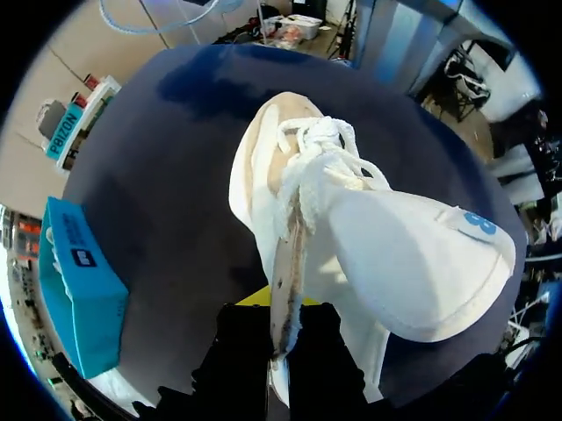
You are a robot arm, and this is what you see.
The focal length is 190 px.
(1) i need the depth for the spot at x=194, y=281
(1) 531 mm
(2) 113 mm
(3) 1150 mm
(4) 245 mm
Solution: (4)
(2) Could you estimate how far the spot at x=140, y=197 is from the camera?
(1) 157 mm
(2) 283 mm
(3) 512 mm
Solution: (2)
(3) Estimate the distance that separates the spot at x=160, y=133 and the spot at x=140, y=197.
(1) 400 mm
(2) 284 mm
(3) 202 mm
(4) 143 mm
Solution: (4)
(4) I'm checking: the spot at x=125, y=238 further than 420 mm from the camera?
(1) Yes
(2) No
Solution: (2)
